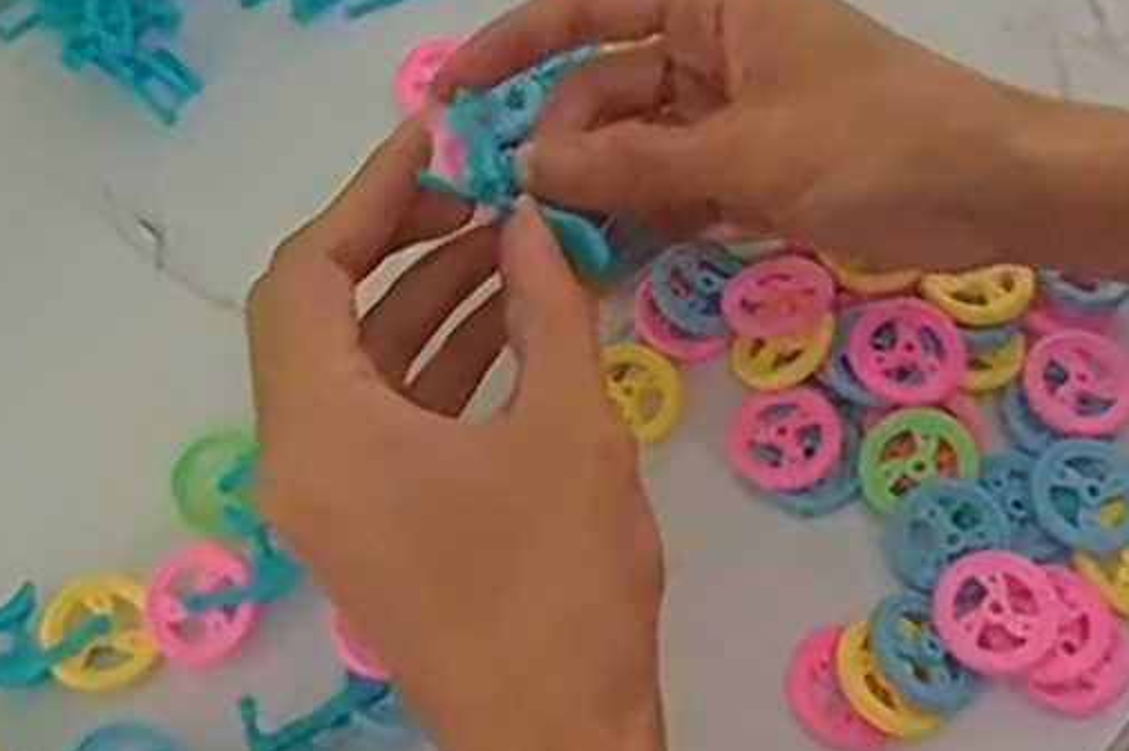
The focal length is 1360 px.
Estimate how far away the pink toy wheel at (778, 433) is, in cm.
36.1
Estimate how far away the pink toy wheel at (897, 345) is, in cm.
35.5
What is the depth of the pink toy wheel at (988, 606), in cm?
33.3
